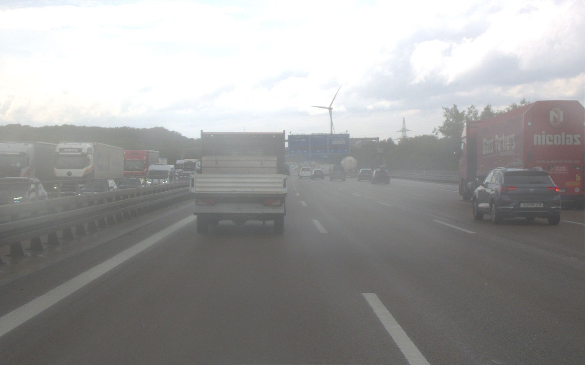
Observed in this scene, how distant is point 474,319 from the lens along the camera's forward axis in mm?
10177

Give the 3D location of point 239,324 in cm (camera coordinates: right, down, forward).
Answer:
(-48, 135, 974)

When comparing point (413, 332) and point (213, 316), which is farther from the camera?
point (213, 316)

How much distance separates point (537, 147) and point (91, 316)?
2930cm

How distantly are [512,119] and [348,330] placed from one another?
33767mm

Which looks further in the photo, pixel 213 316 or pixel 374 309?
pixel 374 309

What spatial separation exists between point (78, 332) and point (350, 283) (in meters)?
5.05

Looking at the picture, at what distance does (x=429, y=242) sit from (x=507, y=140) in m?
23.5

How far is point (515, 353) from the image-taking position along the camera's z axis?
331 inches

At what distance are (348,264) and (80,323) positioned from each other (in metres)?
6.67

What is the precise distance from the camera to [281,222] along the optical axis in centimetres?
2107

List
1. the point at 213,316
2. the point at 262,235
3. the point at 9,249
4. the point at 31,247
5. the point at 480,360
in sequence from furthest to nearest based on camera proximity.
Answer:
the point at 262,235 → the point at 31,247 → the point at 9,249 → the point at 213,316 → the point at 480,360

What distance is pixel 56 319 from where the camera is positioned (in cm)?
1011

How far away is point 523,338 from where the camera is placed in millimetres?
9015

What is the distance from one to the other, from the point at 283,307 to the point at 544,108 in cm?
2815

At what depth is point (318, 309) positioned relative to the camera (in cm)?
1077

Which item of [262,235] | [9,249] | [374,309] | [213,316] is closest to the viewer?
[213,316]

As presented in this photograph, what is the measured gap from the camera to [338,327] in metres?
9.61

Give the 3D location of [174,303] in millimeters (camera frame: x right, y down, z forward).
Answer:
(-1255, 1333, 11247)

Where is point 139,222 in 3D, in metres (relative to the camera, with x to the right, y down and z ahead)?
(-3.70, 1.06, 25.60)

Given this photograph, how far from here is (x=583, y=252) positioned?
60.0 feet

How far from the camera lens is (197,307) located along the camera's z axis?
10992mm

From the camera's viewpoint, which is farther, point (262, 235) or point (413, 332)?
point (262, 235)
